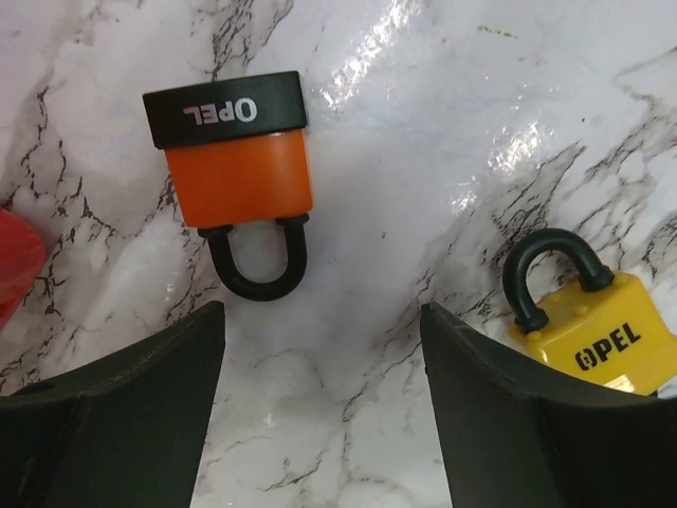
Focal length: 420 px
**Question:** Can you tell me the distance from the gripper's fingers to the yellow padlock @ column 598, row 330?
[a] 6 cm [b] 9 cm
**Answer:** b

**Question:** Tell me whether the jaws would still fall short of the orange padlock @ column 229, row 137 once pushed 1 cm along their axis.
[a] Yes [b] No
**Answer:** a

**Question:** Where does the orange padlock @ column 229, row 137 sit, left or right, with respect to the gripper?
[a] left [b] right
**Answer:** a

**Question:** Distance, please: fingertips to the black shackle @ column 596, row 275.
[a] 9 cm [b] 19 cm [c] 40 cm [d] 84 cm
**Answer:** a

